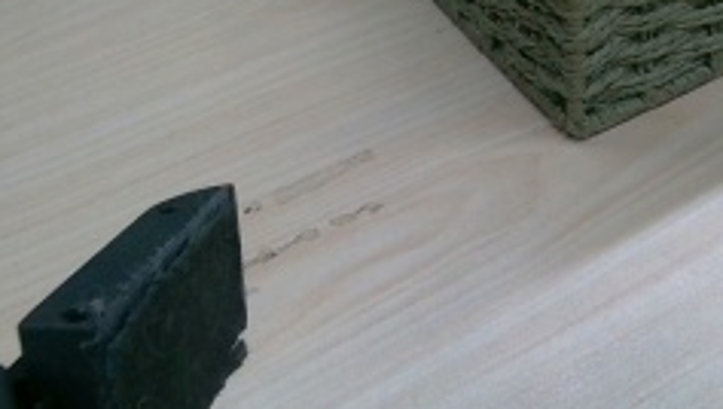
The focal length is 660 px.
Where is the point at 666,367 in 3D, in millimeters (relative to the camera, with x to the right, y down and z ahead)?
(82, 44, 171)

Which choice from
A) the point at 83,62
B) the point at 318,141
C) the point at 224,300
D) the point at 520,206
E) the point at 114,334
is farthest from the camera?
the point at 83,62

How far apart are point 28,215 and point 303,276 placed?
127mm

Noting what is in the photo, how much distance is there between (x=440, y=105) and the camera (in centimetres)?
26.3

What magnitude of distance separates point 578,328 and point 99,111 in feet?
0.78

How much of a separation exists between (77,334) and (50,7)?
389 millimetres

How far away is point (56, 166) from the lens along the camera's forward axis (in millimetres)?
298

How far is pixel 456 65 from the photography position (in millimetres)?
278

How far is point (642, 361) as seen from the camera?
174mm

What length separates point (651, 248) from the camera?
19.6cm

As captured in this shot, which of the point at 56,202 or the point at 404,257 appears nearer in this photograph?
the point at 404,257

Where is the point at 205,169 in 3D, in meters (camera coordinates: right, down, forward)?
(-0.060, -0.014, 0.272)

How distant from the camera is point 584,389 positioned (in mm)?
174

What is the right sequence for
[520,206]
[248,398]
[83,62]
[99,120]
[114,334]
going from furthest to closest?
[83,62], [99,120], [520,206], [248,398], [114,334]

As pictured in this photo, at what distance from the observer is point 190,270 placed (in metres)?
0.08

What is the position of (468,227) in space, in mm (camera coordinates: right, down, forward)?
(36, 8, 219)

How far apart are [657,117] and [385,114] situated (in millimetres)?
105

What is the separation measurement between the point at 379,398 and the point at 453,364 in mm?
22

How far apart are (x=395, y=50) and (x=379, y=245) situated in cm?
10.9

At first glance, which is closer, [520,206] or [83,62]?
[520,206]

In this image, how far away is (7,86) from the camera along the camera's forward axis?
0.35m

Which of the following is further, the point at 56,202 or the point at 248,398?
the point at 56,202

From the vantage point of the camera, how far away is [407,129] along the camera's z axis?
258 millimetres
